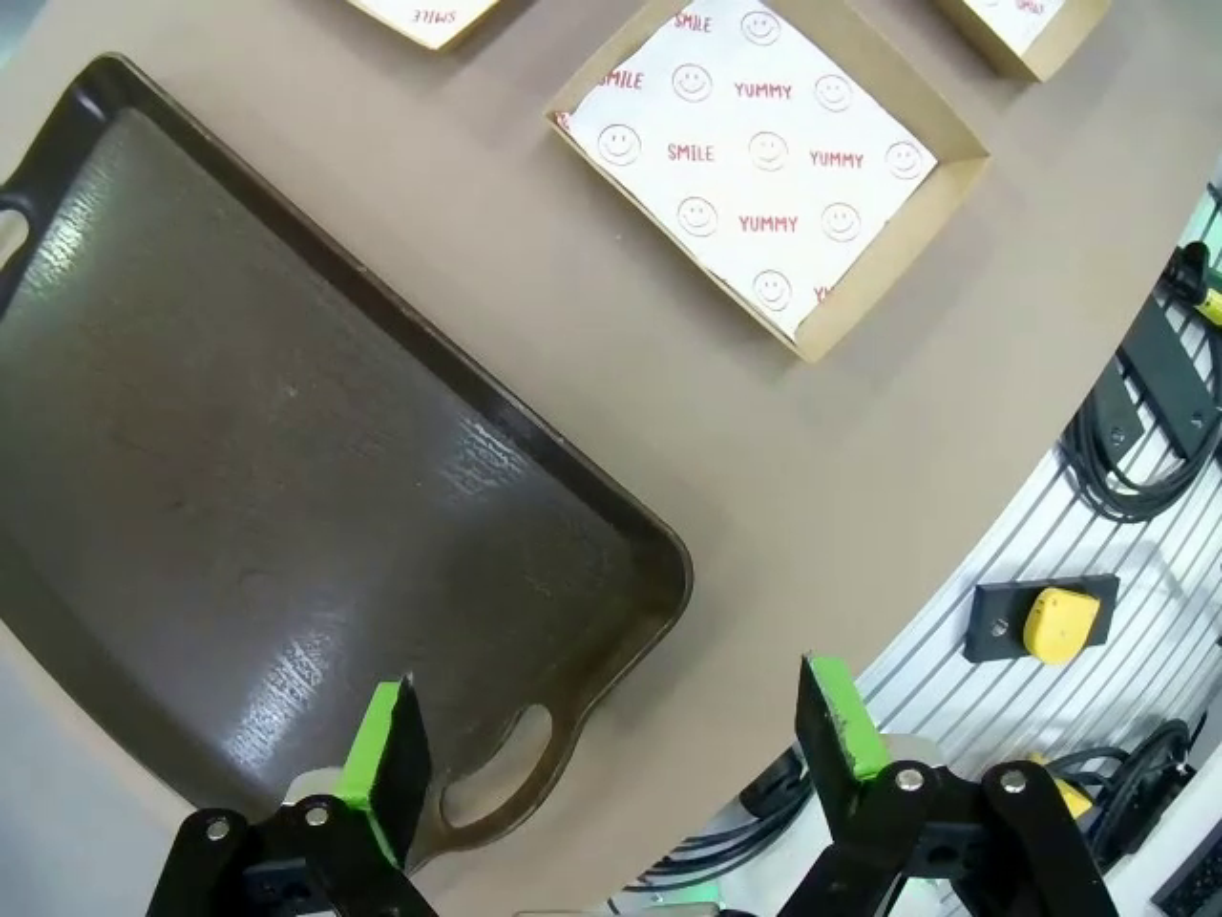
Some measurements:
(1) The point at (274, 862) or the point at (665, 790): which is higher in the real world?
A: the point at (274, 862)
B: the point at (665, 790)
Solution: A
